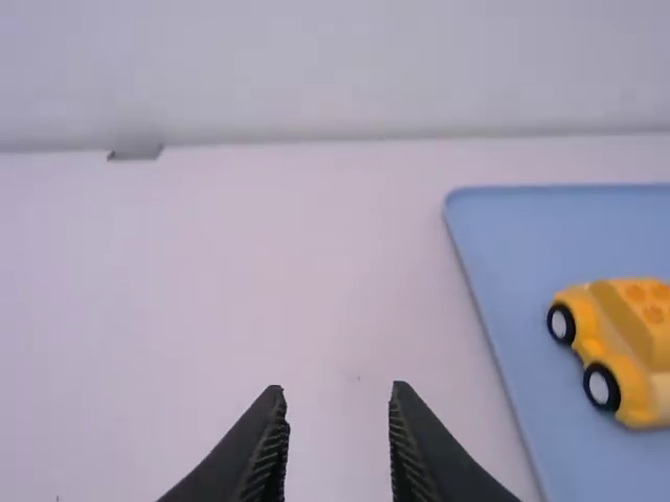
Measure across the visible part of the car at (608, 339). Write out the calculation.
Actual span ≈ 7.8 cm
Edges: (608, 279), (608, 410)
Apparent span = 410 − 279 = 131 px
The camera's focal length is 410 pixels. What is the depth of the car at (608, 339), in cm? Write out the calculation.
Distance = focal length × actual span / apparent span = 410 × 7.8 / 131 = 24.4 cm
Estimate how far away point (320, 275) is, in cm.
34.2
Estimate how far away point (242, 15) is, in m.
0.45
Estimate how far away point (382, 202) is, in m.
0.42
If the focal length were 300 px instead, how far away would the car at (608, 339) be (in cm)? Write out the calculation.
Distance = focal length × actual span / apparent span = 300 × 7.8 / 131 = 17.9 cm
